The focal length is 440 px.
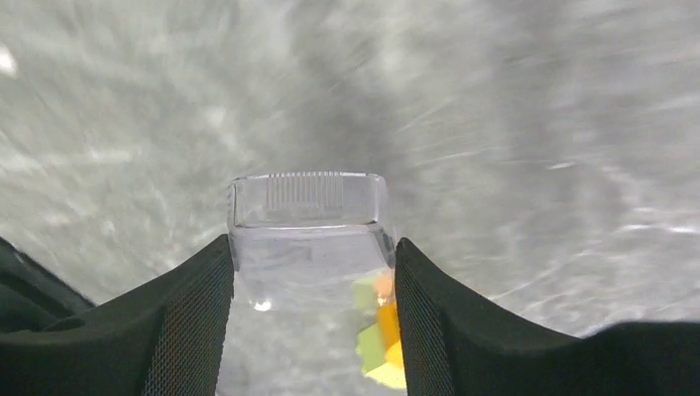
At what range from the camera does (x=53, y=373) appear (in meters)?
0.05

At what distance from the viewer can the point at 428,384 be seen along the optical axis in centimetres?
9.2

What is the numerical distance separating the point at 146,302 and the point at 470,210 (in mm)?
201

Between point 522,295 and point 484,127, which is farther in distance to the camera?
point 522,295

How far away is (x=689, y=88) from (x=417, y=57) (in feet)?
0.48

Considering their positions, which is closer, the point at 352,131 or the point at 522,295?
the point at 352,131

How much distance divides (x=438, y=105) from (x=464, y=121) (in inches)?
0.69

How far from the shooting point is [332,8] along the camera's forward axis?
166mm

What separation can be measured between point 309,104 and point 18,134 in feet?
0.41

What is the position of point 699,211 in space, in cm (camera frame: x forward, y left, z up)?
(29.3, -22.7, -0.8)

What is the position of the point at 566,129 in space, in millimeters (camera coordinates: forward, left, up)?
(227, -110, 35)

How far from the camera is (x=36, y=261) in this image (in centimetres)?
22.4

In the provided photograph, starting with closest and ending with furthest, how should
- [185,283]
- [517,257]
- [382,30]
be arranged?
1. [185,283]
2. [382,30]
3. [517,257]

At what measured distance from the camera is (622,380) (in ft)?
0.12

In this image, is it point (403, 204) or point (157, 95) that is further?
point (403, 204)

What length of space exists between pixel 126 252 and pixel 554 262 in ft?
0.89

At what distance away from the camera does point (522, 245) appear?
0.936 ft

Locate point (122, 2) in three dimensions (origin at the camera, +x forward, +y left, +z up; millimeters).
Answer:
(152, 82, 70)

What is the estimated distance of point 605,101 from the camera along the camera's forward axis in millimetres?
219

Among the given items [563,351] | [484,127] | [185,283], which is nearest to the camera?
[563,351]

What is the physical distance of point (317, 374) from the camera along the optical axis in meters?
0.35

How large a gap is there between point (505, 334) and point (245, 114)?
150mm

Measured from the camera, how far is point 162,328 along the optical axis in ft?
0.27
